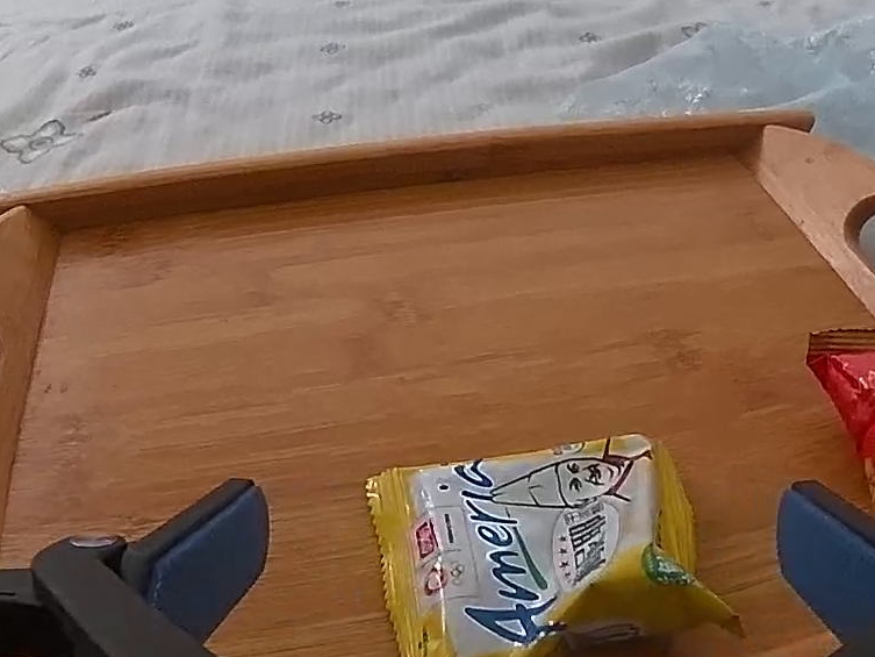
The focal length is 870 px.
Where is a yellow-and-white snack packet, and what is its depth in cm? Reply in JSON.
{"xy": [535, 571], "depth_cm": 19.5}
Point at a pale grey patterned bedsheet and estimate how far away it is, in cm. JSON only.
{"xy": [301, 11], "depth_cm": 53.1}
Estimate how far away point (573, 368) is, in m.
0.274
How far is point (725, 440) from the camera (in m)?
0.254
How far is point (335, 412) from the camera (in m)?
0.253
